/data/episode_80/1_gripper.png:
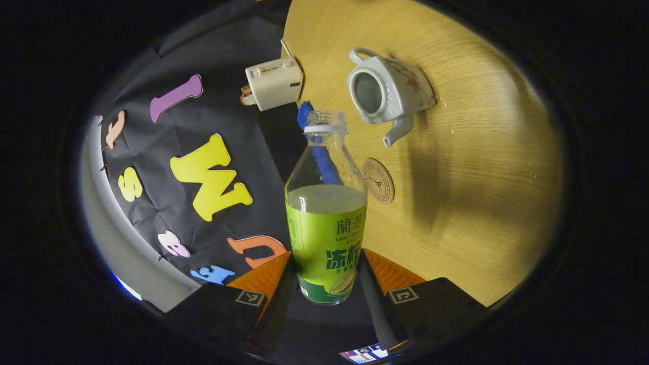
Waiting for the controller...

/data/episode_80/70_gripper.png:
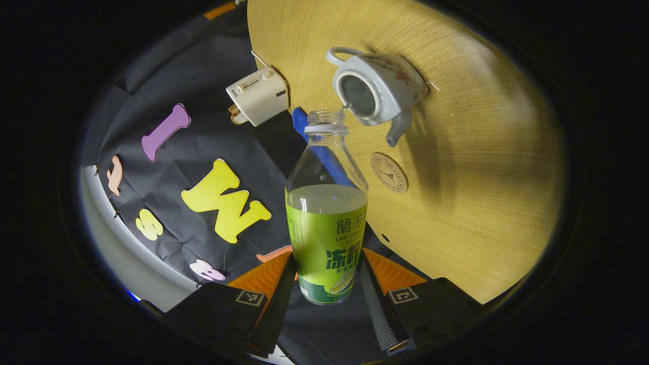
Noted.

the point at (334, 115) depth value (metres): 0.098
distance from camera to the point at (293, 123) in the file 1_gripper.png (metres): 0.530
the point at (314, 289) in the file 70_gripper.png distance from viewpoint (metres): 0.111
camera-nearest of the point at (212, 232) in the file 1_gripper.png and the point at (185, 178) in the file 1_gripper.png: point at (185, 178) in the file 1_gripper.png
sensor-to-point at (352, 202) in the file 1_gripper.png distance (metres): 0.095
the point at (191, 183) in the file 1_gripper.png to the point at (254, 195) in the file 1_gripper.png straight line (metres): 0.281
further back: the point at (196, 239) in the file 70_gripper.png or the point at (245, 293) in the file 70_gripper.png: point at (196, 239) in the file 70_gripper.png
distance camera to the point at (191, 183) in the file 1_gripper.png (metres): 0.483
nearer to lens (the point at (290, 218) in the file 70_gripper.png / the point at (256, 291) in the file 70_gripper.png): point at (256, 291) in the file 70_gripper.png
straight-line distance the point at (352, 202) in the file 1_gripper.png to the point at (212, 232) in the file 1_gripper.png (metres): 0.727
